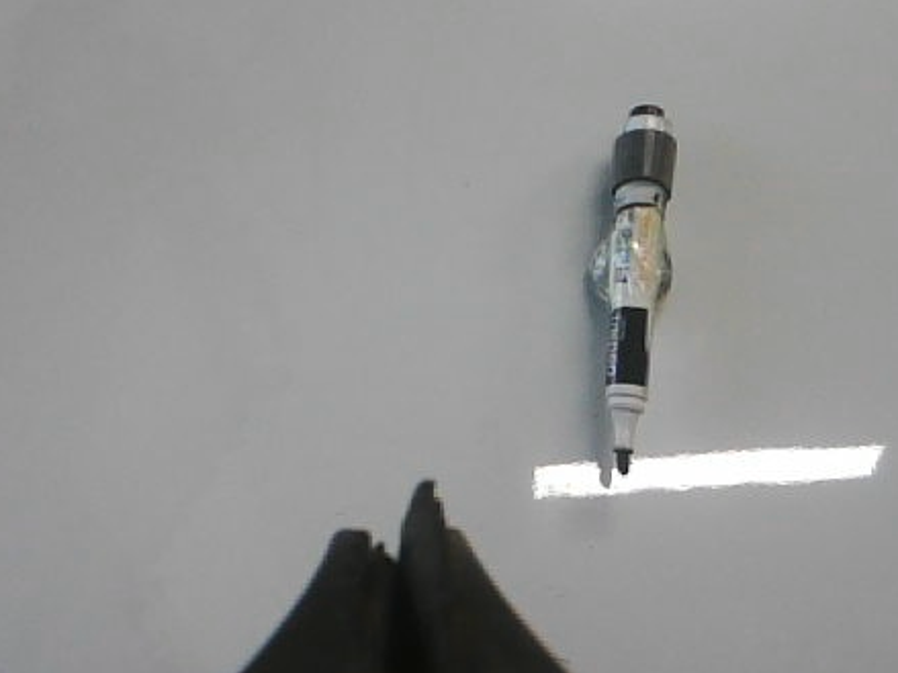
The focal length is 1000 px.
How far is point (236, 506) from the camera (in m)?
0.38
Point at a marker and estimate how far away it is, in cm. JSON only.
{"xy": [631, 262], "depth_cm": 35.9}
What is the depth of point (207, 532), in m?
0.37
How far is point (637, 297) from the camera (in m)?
0.35
